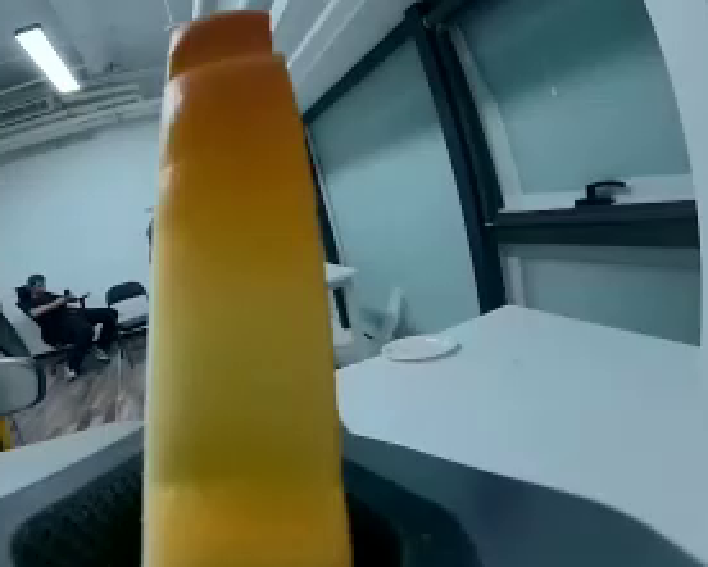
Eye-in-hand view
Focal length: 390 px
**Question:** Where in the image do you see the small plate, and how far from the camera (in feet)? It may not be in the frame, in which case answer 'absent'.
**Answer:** column 419, row 347, 3.2 feet

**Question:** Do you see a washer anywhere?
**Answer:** No.

